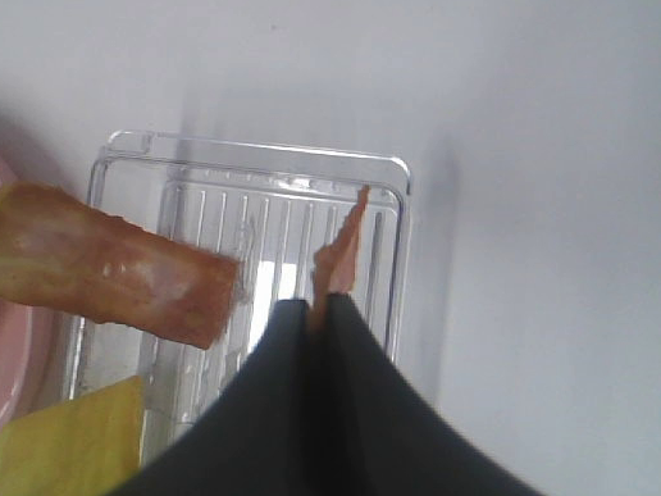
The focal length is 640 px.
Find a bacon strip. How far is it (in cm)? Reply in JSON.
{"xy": [55, 253], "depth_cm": 24.8}
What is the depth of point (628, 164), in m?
0.26
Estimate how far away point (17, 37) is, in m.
0.34
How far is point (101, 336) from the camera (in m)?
0.32
